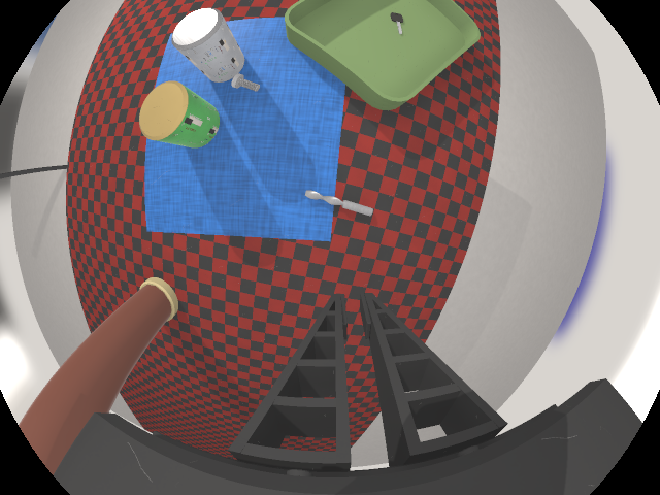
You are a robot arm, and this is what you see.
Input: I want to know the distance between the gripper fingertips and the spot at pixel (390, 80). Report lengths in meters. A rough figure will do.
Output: 0.34
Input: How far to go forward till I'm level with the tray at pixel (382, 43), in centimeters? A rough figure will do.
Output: 23
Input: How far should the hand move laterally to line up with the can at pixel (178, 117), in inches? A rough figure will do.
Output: 7 to the left
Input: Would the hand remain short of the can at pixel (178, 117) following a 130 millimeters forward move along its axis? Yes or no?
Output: No
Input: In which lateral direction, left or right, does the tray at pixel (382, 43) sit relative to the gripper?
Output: right
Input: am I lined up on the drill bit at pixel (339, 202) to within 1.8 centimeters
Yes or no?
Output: No
